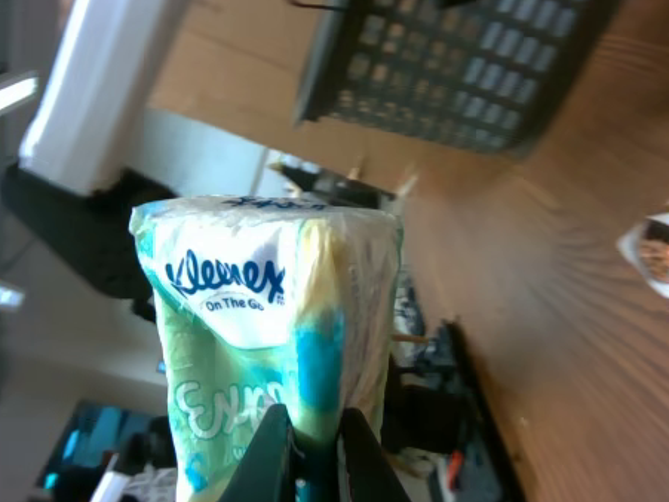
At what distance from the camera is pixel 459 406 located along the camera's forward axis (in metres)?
0.511

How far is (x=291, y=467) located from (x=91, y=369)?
527.8 centimetres

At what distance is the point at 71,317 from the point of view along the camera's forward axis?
4445 millimetres

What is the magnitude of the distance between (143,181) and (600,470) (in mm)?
421

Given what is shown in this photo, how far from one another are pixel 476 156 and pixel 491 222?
145 mm

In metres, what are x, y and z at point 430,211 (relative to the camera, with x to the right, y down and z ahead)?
(0.167, -0.068, 0.834)

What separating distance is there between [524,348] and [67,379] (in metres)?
5.170

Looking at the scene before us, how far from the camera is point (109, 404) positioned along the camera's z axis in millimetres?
4718

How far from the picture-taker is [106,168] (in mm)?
341

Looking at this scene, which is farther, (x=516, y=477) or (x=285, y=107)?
(x=285, y=107)

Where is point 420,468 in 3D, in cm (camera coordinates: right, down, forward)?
(9.9, 25.1, 55.2)

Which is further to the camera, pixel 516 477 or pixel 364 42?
pixel 364 42

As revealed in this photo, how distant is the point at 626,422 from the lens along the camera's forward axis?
0.348 m

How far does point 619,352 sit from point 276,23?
27.55 inches

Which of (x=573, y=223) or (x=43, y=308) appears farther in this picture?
(x=43, y=308)

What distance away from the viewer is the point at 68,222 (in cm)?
34.1

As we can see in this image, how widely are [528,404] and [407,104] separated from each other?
1.076 feet

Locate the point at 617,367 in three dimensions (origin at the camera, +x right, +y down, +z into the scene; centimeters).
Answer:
(21.9, 9.0, 37.0)

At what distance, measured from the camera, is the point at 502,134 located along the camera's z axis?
21.80 inches

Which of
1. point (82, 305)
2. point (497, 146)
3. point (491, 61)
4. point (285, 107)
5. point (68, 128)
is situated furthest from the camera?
point (82, 305)

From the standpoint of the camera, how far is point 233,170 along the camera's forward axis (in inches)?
190.27

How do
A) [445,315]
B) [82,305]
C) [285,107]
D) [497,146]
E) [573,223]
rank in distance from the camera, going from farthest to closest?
1. [82,305]
2. [285,107]
3. [445,315]
4. [497,146]
5. [573,223]

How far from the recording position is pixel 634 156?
1.373 ft
